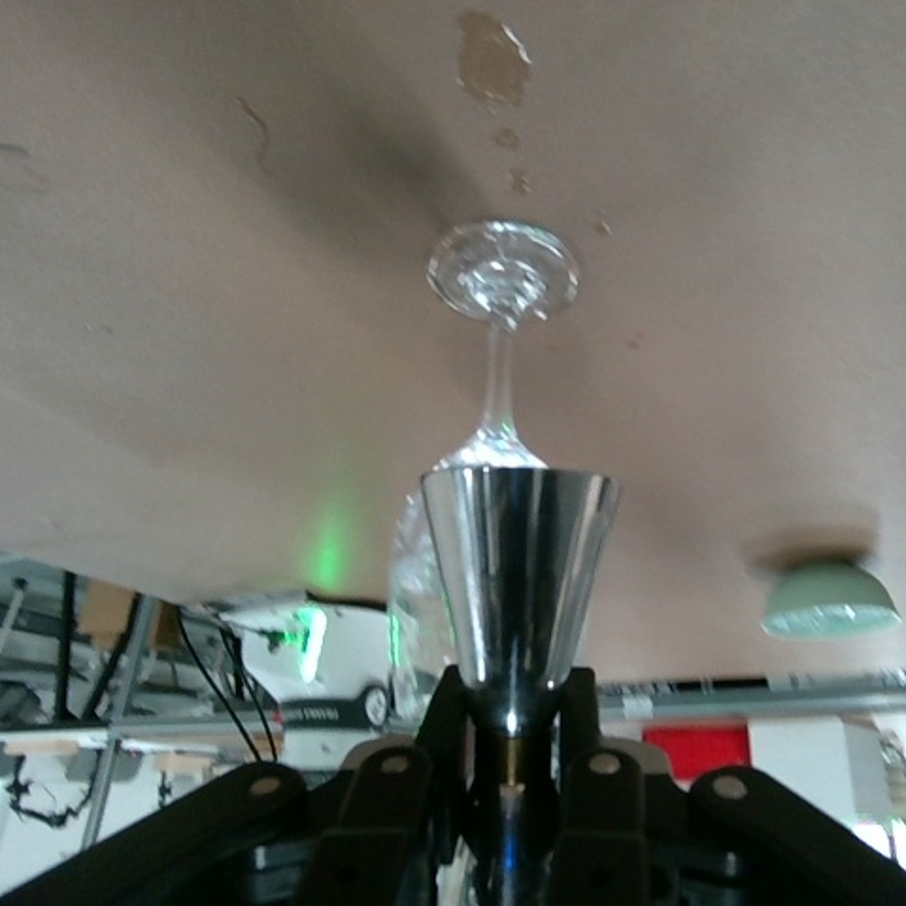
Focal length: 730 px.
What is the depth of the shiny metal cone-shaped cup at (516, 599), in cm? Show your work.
Physical span ≈ 4.9 cm
Edge pixels: (512, 735), (521, 469)
Span in the image = √((521 - 512)² + (735 - 469)²) = 266 px
Depth = focal length × physical span / span in the image = 730 × 4.9 / 266 = 13.4 cm
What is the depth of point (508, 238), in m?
0.32
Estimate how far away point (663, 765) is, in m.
0.13
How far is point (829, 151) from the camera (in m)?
0.28
